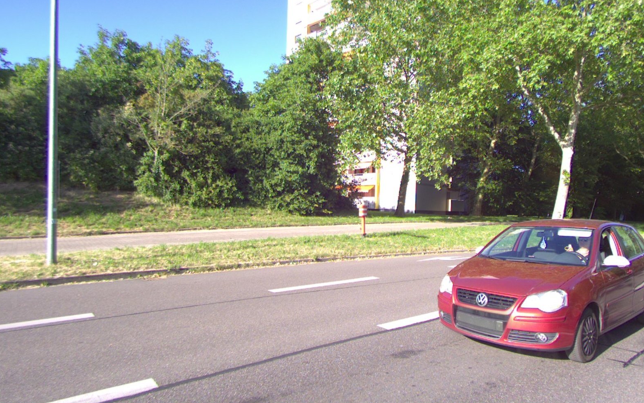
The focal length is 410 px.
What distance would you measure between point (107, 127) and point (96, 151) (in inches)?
48.0

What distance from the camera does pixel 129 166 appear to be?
1969 cm

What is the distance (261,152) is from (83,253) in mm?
12805

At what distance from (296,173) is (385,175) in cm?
2740

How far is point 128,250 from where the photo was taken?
36.3 feet

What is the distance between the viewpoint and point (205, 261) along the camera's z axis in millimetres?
10335

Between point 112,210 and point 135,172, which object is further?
point 135,172

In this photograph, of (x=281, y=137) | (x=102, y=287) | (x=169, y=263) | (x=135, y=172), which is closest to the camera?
(x=102, y=287)

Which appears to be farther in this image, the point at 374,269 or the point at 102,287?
the point at 374,269

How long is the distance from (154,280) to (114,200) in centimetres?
1126

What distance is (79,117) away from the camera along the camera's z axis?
20746 millimetres

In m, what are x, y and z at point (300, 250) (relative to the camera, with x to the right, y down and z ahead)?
(-0.65, 1.43, 12.27)

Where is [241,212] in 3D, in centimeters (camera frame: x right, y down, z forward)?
(-401, 53, 2041)

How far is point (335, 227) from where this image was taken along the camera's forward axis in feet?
61.7

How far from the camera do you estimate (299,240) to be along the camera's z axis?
13760mm

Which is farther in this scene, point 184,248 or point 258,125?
point 258,125

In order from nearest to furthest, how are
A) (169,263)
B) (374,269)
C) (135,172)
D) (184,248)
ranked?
(169,263) → (374,269) → (184,248) → (135,172)

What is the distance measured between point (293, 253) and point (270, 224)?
7429mm

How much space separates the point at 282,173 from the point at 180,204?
212 inches

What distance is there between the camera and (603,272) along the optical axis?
4463 mm

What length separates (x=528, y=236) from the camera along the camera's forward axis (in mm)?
6190

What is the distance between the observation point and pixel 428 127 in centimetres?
2184

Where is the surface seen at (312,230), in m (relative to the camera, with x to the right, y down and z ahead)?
(-0.43, 1.20, 17.79)
